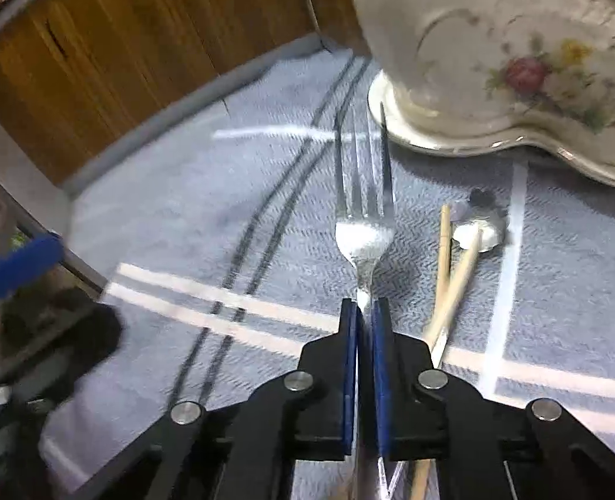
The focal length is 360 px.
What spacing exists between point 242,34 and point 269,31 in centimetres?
9.7

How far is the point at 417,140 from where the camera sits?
164 millimetres

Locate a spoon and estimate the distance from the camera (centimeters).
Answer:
(480,229), 14.8 centimeters

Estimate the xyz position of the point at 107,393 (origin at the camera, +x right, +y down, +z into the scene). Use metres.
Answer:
(-0.114, 0.081, 0.169)

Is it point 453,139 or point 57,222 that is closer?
point 453,139

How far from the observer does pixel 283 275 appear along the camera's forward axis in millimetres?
175

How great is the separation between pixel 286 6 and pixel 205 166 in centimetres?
113.0

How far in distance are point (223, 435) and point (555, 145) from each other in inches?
6.85

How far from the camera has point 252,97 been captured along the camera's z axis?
266 mm

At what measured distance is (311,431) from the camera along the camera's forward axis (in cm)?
7.1

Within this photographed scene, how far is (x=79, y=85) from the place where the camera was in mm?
964

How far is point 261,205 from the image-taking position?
20.1 cm

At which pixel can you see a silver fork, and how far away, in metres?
(364, 226), 0.155 metres

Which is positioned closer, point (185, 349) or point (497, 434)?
point (497, 434)

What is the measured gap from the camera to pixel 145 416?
156 mm

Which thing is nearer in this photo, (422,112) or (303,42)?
(422,112)

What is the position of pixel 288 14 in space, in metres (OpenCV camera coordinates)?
(-0.096, -0.820, 1.080)

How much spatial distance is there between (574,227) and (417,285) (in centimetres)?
8.3

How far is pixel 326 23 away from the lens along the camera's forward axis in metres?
1.056
